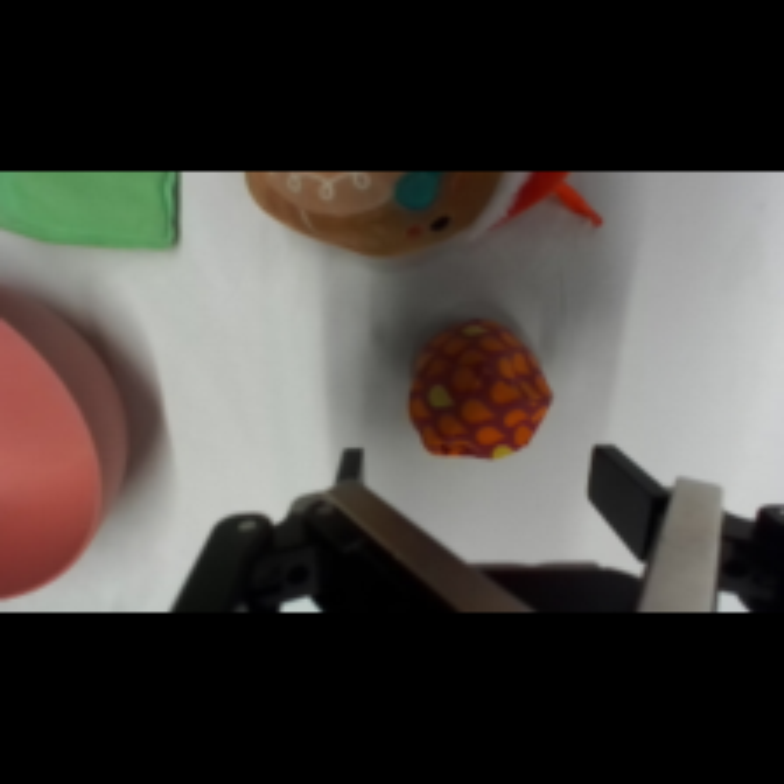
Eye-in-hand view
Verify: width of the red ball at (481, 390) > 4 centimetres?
yes
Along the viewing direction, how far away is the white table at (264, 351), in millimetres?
Depth: 232 millimetres.
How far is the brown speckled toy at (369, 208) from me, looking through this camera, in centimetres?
14.6 centimetres or so.
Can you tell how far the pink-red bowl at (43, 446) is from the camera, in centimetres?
25.0 centimetres from the camera.
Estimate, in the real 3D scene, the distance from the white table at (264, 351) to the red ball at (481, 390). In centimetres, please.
Around 12.2 centimetres.
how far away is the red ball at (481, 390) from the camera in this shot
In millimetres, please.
Around 179 millimetres.
